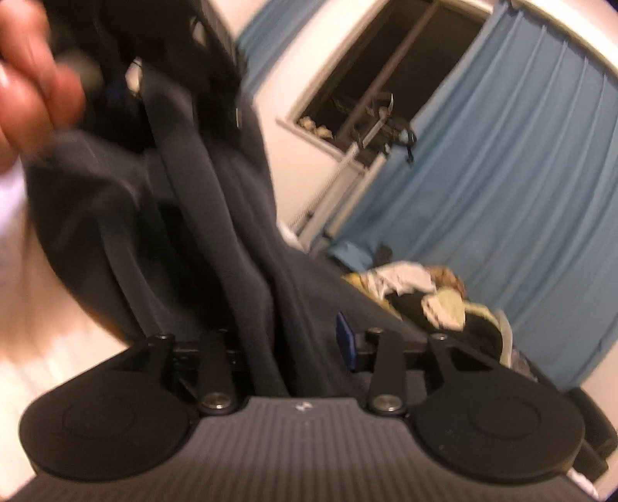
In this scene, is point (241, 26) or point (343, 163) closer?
point (343, 163)

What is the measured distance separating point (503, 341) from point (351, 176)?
0.914 metres

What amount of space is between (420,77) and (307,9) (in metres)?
0.864

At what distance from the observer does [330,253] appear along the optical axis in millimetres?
1160

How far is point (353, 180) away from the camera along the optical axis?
1.199 meters

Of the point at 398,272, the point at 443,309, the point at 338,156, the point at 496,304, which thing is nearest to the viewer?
the point at 443,309

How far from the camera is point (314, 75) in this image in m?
1.514

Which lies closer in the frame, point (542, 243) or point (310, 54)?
point (542, 243)

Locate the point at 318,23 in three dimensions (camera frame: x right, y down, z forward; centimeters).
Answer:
(8.8, -148.3, 145.3)

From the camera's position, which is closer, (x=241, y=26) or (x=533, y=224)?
(x=533, y=224)

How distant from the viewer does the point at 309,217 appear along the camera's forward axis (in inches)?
51.13

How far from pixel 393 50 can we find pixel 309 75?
21.86 inches

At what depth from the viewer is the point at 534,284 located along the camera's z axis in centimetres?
106.4

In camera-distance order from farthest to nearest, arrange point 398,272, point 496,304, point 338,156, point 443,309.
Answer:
point 338,156 > point 496,304 > point 398,272 > point 443,309

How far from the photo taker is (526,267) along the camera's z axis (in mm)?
1079

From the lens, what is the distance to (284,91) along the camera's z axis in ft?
5.215

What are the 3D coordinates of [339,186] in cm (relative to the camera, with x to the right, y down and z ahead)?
(15.1, -28.2, 123.2)

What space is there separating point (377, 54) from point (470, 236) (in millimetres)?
1219

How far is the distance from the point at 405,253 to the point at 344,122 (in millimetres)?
846

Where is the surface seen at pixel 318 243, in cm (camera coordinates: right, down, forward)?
(5.4, -3.1, 115.2)

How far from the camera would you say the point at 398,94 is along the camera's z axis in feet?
4.639

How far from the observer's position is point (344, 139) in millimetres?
1555

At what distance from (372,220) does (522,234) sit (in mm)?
763
